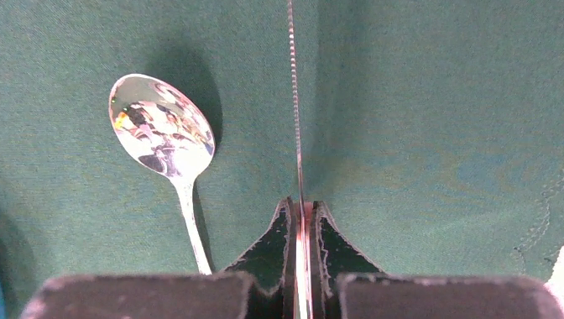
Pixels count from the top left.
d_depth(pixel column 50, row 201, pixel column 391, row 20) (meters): 0.04
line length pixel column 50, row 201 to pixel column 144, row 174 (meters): 0.04
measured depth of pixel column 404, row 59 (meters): 0.13
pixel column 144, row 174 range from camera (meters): 0.16
